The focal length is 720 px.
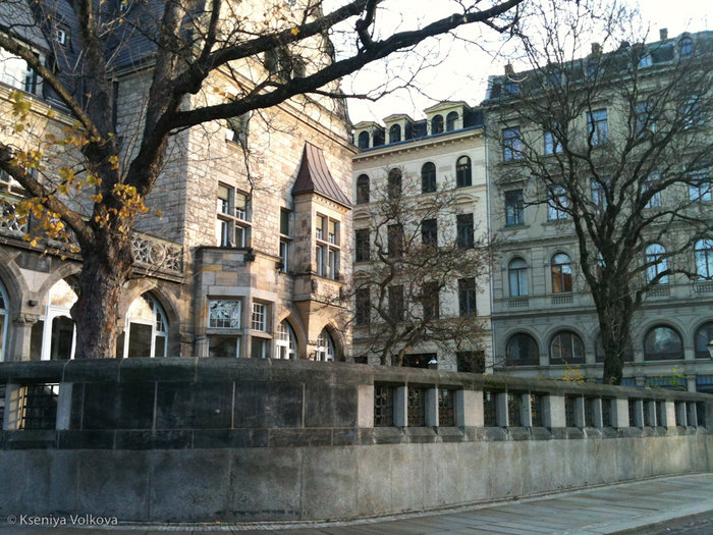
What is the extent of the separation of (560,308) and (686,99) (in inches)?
963

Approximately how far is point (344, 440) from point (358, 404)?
1.68 feet

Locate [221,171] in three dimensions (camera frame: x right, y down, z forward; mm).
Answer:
(-4379, -3107, 23281)

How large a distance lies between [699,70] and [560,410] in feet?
34.7

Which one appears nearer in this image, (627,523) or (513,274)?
(627,523)

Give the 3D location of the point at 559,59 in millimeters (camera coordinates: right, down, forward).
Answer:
(5204, -5322, 18375)

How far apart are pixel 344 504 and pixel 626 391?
9.26 meters

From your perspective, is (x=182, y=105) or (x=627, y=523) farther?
(x=182, y=105)

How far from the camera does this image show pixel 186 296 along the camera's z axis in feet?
71.2

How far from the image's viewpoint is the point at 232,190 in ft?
78.1

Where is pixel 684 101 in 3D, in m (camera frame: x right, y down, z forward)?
(8.43, -4.26, 18.42)

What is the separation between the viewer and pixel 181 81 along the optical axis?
418 inches

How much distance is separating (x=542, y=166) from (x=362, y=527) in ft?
44.9

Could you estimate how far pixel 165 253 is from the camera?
20.7 metres

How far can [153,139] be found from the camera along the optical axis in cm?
1056

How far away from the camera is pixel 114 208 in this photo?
33.7ft

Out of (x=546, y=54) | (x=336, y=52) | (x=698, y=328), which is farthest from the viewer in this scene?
(x=698, y=328)

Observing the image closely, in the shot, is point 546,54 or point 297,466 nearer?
point 297,466

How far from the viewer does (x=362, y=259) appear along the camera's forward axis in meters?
48.2

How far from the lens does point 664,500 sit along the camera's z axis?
11680 millimetres

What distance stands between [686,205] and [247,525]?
16.5 metres

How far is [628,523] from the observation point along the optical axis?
905cm

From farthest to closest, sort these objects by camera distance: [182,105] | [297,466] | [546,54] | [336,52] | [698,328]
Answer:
[698,328], [182,105], [546,54], [336,52], [297,466]
